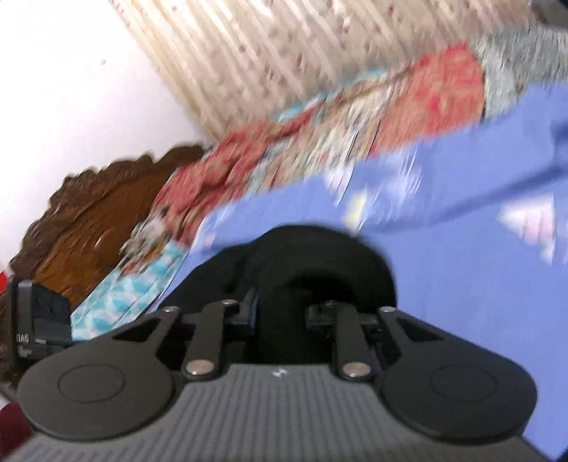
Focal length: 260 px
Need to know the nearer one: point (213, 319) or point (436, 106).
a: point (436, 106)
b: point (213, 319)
b
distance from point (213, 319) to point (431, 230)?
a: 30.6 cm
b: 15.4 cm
a
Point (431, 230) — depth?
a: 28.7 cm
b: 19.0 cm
a
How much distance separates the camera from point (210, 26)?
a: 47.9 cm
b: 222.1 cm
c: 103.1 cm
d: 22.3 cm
c
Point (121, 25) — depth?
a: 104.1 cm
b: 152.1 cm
a
